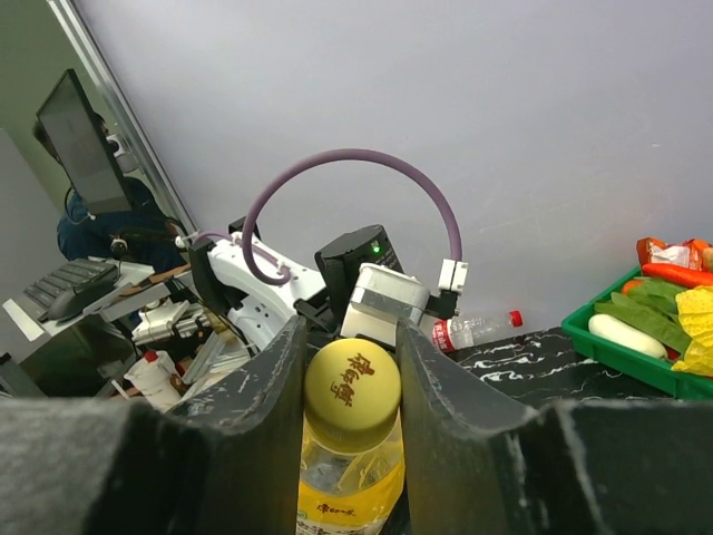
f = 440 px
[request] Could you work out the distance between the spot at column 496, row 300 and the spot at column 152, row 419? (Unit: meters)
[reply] 0.87 meters.
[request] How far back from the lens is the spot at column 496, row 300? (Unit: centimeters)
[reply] 86 centimeters.
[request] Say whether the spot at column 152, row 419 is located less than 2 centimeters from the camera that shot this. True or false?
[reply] False.
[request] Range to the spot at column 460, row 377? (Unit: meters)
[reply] 0.09 meters.
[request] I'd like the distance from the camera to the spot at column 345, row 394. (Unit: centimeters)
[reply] 12 centimeters.
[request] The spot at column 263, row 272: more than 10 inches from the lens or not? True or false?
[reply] True.
